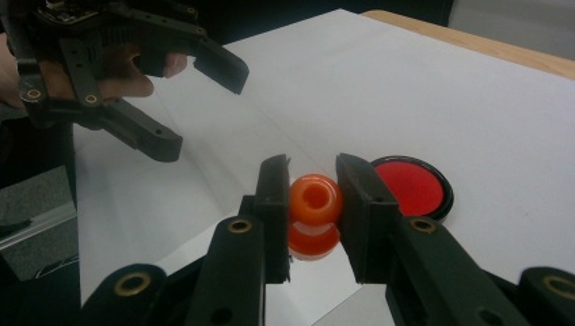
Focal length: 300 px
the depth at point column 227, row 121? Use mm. 331
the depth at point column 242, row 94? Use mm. 371
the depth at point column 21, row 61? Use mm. 137
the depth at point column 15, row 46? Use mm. 142
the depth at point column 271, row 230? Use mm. 75
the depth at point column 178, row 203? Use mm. 249
